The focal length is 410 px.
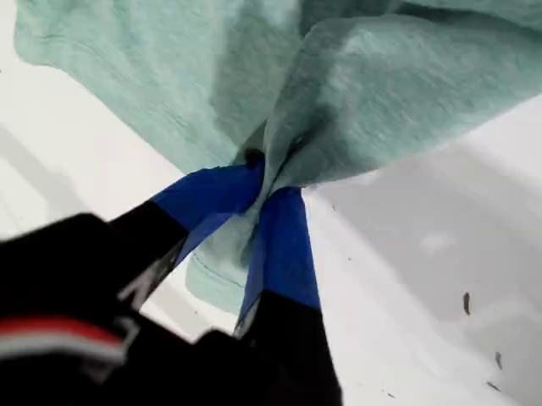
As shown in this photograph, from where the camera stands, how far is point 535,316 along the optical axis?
159 mm

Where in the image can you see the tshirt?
[381,76]
